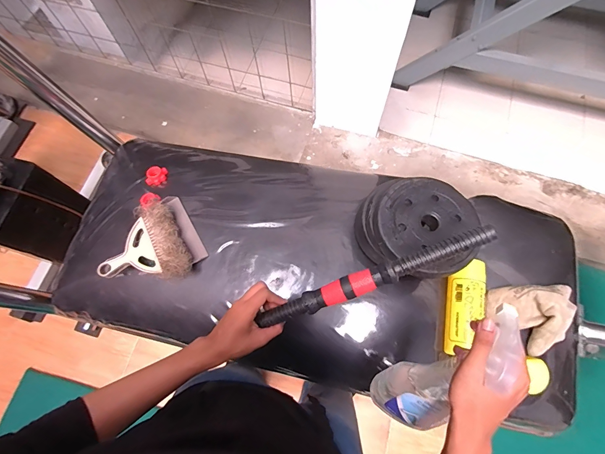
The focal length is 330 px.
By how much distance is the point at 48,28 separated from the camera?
1.93 m

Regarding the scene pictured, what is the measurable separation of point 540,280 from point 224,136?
1351 millimetres

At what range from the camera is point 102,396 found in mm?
385

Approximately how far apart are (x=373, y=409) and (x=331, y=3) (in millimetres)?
1363

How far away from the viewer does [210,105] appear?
1.63m

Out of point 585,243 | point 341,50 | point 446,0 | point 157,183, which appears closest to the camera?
point 157,183

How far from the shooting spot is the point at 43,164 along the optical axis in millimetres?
1553

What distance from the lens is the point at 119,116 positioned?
62.83 inches

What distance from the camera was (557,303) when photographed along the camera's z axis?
58.7 cm

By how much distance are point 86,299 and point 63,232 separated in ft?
1.25

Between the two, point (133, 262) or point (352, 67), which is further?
point (352, 67)

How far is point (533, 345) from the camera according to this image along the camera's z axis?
606 mm

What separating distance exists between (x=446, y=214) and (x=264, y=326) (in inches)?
14.09

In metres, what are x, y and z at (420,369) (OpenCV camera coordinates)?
(0.149, 0.179, 0.406)

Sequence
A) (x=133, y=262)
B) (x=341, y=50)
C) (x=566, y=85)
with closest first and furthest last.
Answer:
1. (x=133, y=262)
2. (x=341, y=50)
3. (x=566, y=85)

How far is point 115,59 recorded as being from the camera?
1.76 m

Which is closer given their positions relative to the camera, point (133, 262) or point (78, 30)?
point (133, 262)

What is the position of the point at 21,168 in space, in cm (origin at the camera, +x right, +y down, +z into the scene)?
(-72.5, -15.0, 84.5)

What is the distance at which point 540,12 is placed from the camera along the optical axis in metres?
1.35

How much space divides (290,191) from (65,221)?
2.377 feet

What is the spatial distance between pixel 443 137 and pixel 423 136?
0.11m

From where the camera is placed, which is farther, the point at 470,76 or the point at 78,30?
the point at 470,76

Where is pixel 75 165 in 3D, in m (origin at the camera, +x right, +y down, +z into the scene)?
(-1.061, -0.287, 1.533)
